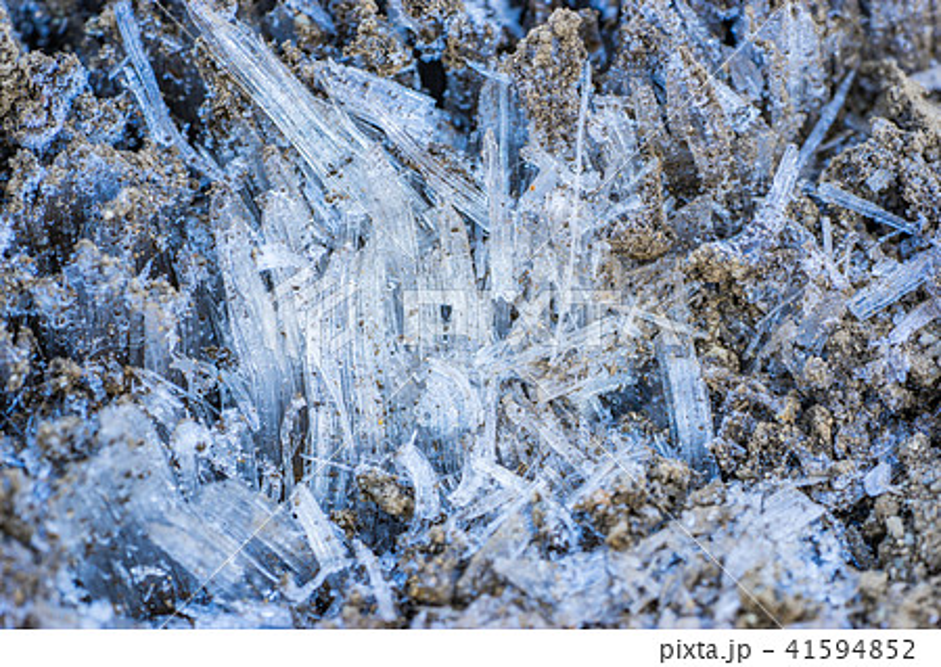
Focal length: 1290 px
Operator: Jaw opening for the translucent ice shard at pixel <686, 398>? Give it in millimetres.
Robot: I'd estimate 7 millimetres.
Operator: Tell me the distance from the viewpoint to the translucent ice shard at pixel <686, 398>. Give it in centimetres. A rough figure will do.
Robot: That's 22 centimetres.
